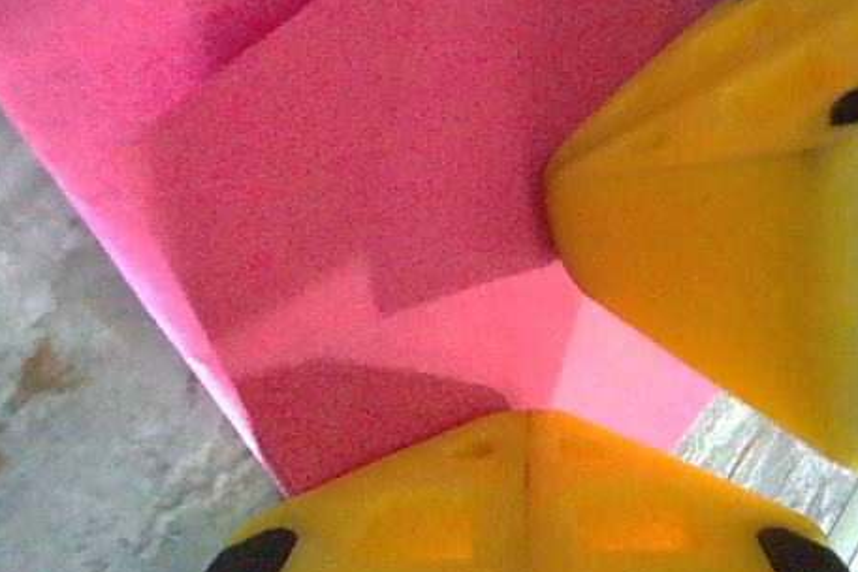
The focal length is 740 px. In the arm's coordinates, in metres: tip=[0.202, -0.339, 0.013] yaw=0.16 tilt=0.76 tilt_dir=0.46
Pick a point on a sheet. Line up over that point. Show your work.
Sheet: pixel (369, 8)
Going straight down, the gripper lands at: (514, 450)
Offset right in the image ≈ -0.020 m
Offset up in the image ≈ 0.055 m
Image right, in the arm's axes = (cos(yaw), sin(yaw)) = (cos(0.16), sin(0.16)) = (0.987, 0.159)
Image up, in the arm's axes = (-sin(yaw), cos(yaw)) = (-0.159, 0.987)
Move = offset right · image right + offset up · image up = -0.020 · (0.987, 0.159) + 0.055 · (-0.159, 0.987) = (-0.028, 0.051) m
Target = tip + move = (0.202, -0.339) + (-0.028, 0.051) = (0.174, -0.288) m
Distance to move = √((-0.028)² + 0.051²) = 0.058 m
Lined up already (within 0.02 m)? 0.058 ≥ 0.02, so no
